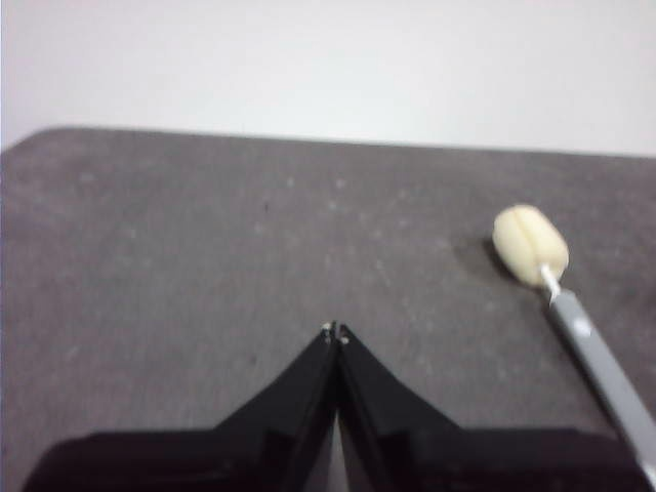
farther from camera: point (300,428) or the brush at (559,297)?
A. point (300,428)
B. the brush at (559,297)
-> B.
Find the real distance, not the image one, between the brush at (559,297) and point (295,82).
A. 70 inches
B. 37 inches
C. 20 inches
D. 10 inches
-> C.
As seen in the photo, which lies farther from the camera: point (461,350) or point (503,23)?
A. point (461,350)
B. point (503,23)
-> B.
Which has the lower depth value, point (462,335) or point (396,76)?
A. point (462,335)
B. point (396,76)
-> A.
